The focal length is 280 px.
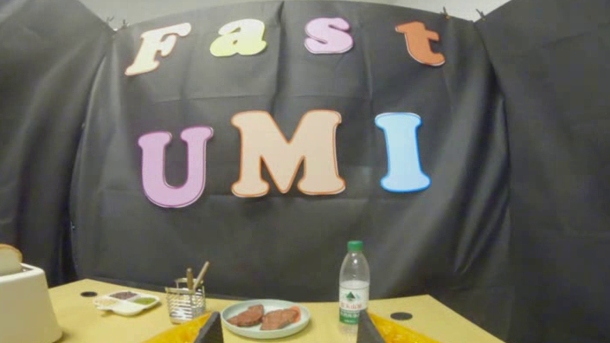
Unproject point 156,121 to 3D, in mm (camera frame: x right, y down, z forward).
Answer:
(-610, -255, 1052)

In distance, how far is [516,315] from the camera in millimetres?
660

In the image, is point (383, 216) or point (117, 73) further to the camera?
point (117, 73)

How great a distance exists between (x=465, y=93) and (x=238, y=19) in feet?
3.574

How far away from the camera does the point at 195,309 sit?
0.577 metres

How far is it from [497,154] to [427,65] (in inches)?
20.52

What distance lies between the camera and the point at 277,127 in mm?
1020

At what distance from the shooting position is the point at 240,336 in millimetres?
511

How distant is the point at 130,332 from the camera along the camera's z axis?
45.4cm

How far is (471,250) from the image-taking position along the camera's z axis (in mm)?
812

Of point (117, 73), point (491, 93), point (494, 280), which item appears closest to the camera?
point (494, 280)

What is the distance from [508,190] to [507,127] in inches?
11.73

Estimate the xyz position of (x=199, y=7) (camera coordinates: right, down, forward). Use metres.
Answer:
(-0.588, -1.114, 1.294)

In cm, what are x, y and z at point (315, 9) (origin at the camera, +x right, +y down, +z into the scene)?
(5.3, -91.5, 117.9)

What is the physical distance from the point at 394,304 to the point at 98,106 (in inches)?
59.38

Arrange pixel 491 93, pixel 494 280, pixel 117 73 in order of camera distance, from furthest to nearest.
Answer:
pixel 117 73, pixel 491 93, pixel 494 280

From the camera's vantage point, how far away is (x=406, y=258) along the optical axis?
835mm

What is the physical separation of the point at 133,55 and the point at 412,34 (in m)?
1.360

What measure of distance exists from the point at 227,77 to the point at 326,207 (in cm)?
71.7

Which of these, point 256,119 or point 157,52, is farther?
point 157,52

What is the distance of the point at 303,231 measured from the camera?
0.938 meters

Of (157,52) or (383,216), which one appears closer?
(383,216)

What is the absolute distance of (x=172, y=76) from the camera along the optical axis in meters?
1.104
